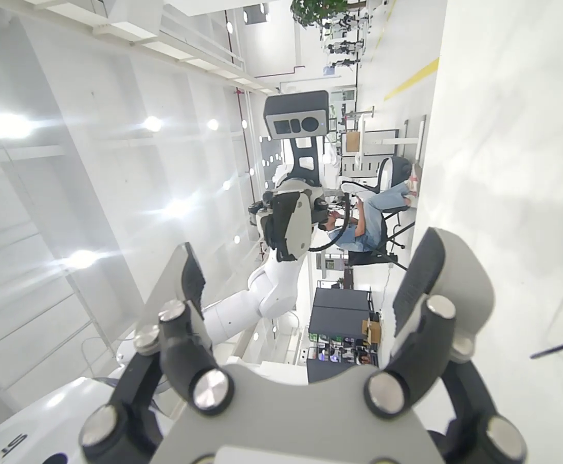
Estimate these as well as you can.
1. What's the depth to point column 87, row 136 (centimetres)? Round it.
387 centimetres
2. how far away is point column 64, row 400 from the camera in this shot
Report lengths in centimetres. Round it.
36 centimetres
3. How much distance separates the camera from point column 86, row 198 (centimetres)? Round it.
389 centimetres
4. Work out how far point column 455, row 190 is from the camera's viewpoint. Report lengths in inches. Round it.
12 inches
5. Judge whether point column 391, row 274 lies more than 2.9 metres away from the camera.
yes
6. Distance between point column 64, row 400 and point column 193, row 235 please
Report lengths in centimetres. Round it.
537 centimetres
